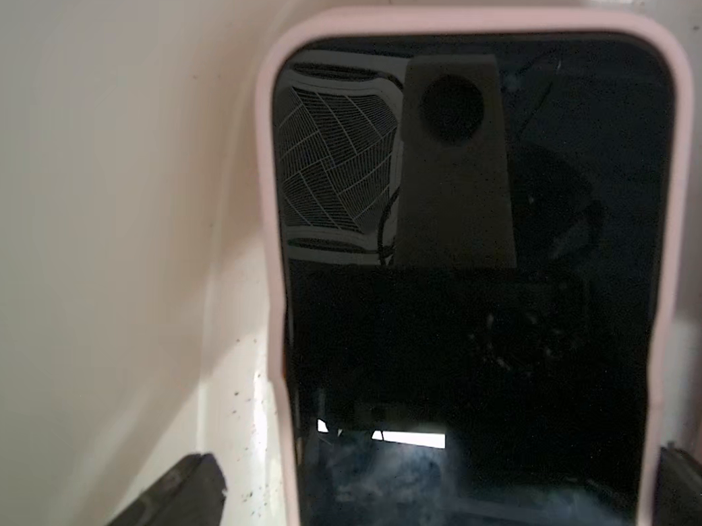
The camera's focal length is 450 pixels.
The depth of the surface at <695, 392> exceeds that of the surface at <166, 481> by 1.0 inches.
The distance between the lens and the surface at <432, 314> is 3.3 inches.
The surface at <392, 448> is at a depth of 3.6 inches.
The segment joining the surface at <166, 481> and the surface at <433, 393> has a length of 2.0 inches.
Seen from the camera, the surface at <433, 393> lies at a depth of 3.4 inches.
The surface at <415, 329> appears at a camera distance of 3.3 inches.
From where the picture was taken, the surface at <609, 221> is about 2.9 inches away.
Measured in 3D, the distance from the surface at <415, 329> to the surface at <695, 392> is 3.5 inches.
